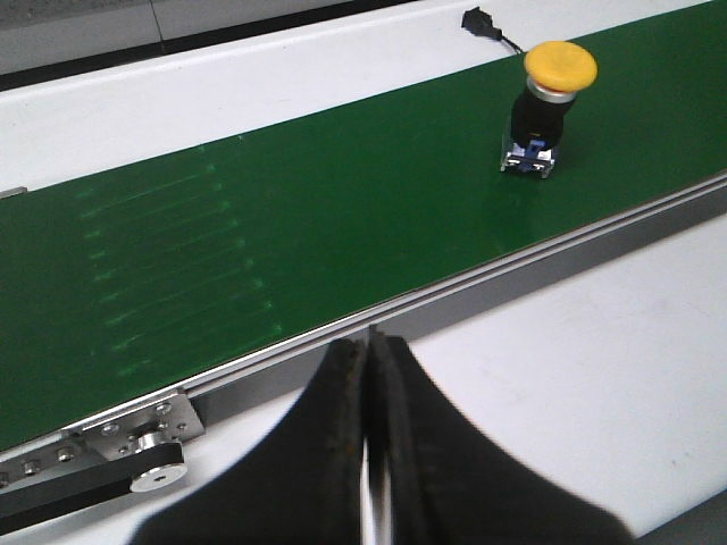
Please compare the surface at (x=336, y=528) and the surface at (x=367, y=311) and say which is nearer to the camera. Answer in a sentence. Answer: Pretty sure it's the surface at (x=336, y=528).
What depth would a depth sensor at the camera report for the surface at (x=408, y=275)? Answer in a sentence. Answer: That's 308 mm.
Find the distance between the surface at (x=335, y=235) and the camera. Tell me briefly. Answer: Roughly 321 mm from the viewpoint.
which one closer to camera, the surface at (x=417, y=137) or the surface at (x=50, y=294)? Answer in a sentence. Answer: The surface at (x=50, y=294) is closer.
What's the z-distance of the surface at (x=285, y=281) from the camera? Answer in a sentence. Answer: I'd say 303 mm.
